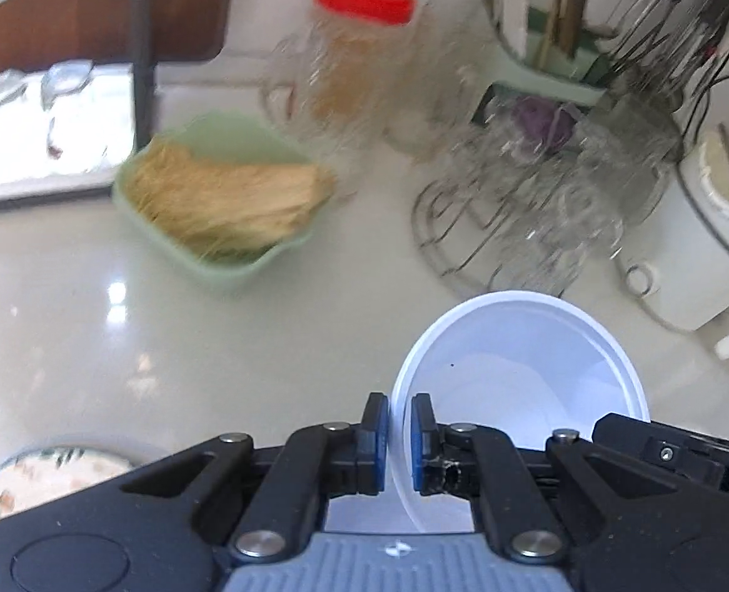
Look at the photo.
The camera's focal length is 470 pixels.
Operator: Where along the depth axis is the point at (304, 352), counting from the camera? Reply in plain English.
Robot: Close to 13.2 inches.
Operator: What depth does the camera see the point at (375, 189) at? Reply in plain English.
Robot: About 17.6 inches.
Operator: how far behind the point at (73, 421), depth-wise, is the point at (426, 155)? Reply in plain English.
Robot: Roughly 8.8 inches farther from the camera.
